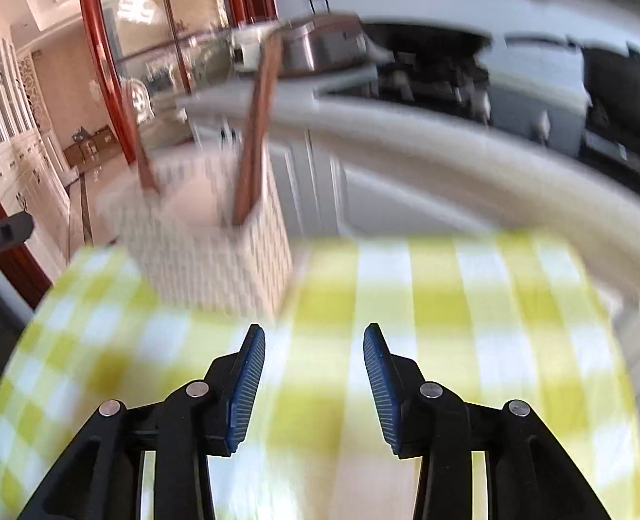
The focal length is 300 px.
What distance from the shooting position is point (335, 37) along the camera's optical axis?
0.708 metres

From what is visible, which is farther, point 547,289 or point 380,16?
point 380,16

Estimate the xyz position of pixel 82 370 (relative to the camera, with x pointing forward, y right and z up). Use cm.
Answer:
(25.4, -27.9, -13.1)

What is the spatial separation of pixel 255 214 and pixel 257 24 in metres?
1.123

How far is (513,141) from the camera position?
1.073 ft

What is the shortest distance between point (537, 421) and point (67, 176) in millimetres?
5096

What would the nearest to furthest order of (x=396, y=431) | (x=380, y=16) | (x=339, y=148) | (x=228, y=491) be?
(x=396, y=431)
(x=228, y=491)
(x=339, y=148)
(x=380, y=16)

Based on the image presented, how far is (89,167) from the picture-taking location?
355.9 cm

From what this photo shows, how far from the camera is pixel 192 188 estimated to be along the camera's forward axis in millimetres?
254

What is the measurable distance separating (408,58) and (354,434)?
673 millimetres

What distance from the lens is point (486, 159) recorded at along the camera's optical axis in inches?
12.59

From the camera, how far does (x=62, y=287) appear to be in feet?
1.211

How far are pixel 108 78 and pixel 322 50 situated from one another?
2.871 ft

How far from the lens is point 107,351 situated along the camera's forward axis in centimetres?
27.2

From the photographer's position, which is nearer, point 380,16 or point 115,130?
point 380,16

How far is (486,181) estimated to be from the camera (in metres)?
0.358

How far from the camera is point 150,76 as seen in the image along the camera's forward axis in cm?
267.5

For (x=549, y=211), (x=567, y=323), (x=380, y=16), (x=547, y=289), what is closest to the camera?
(x=567, y=323)

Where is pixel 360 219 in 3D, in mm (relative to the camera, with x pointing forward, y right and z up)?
(638, 86, 87)

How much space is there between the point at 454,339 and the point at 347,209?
17.69 inches

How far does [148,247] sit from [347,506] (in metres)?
0.264

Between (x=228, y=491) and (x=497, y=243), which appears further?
(x=497, y=243)

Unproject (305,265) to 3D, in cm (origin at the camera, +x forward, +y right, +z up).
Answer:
(33.7, -1.7, -0.6)
